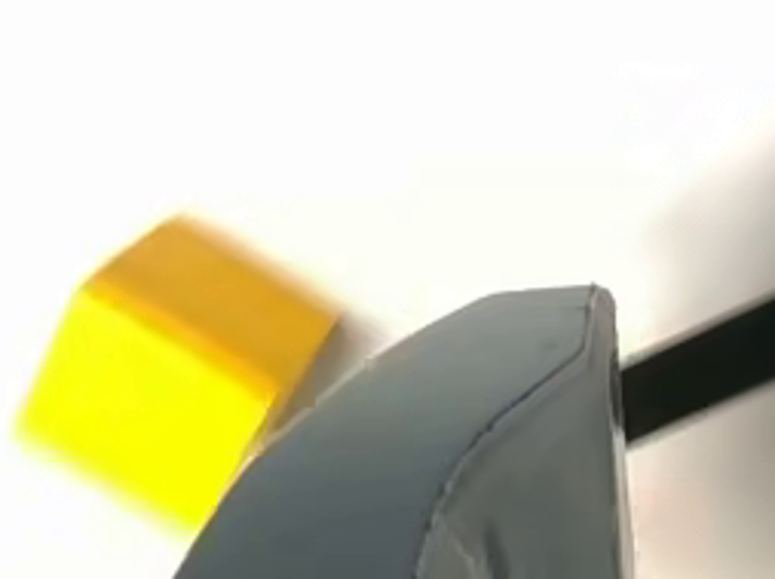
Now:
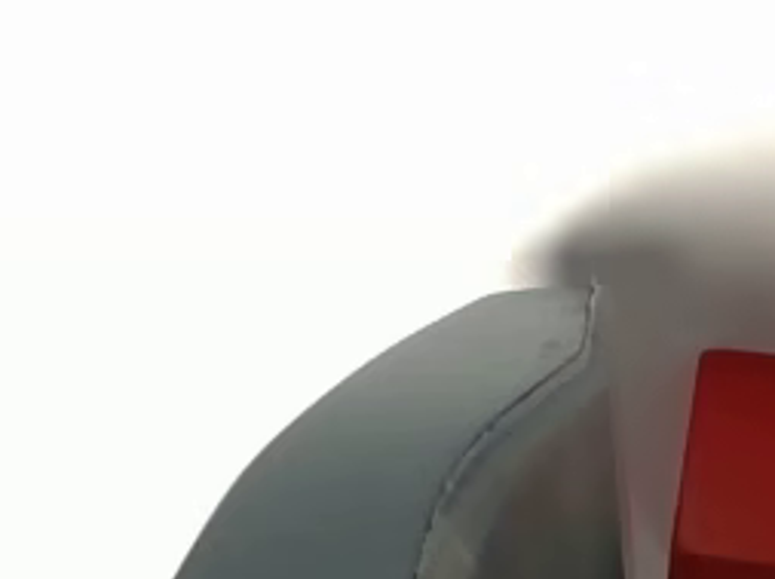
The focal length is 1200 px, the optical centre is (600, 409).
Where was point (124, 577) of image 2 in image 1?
[495, 186]
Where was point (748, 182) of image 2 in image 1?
out of view
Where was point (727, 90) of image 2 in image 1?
out of view
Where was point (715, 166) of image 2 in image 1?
out of view
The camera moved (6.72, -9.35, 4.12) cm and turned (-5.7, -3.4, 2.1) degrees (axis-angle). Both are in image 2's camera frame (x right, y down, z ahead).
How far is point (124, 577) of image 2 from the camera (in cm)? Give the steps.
Match in image 1: (495, 186)
Lens distortion: small
With the camera's turn undone = (495, 186) rotated by (5.7, 3.4, -2.1) degrees = (554, 64)
Shift in y = 64 − 577 = -513 px
Pixels from centre = 64 − 409 = -345 px
Depth = (focal length × move down − pixels from centre × move ahead) ÷ shift = (1200 × (-9.35) − (-345) × 4.12) ÷ (-513) = (-11220 − (-1421.4)) ÷ (-513) = -9798.6 ÷ (-513) = 19.1 cm
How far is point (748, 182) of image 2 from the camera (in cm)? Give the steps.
Match in image 1: out of view, so can't triangulate
Estimated depth ≈ 13.7 cm
